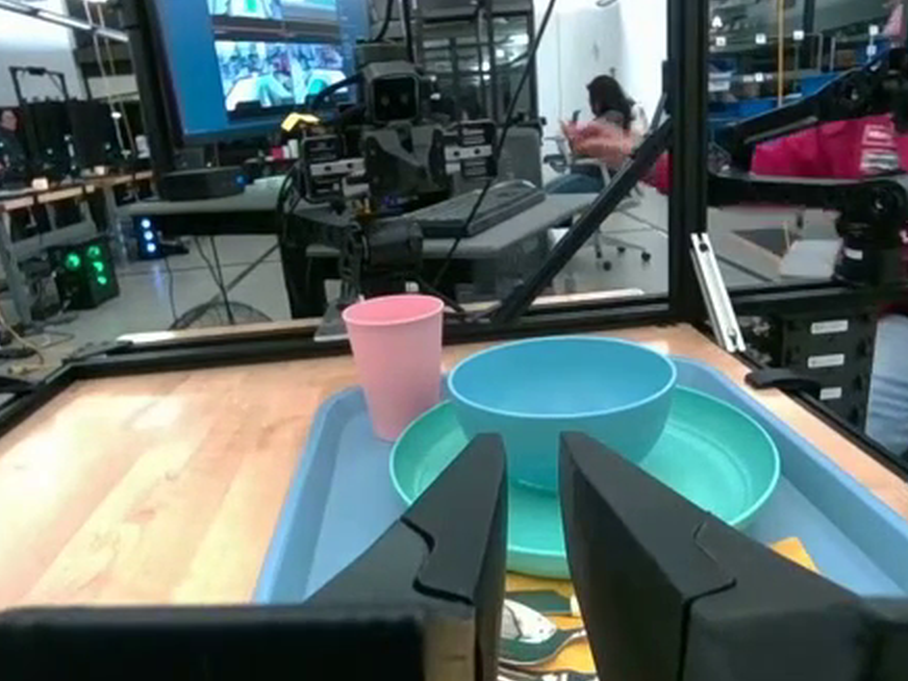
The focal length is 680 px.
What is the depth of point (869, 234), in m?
0.812
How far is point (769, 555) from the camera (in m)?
0.066
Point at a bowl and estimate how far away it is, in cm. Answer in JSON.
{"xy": [546, 388], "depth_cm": 51.4}
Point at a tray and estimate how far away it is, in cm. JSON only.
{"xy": [879, 559], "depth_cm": 36.2}
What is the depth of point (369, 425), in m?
0.601
